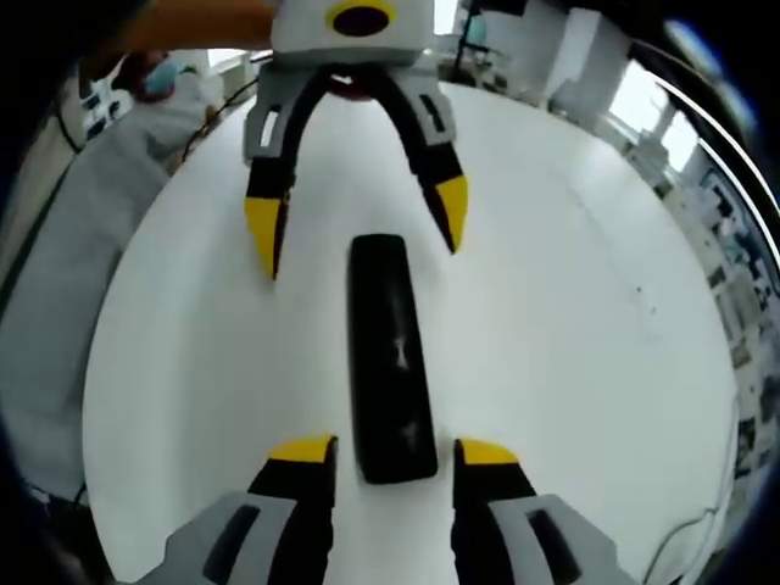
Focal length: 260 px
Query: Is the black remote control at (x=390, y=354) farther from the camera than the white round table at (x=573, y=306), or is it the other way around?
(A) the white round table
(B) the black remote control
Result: (A) the white round table
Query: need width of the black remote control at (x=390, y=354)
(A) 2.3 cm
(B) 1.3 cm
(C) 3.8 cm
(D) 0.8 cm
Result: (C) 3.8 cm
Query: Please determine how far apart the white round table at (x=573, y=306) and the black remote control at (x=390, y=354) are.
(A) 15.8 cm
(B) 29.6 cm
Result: (A) 15.8 cm
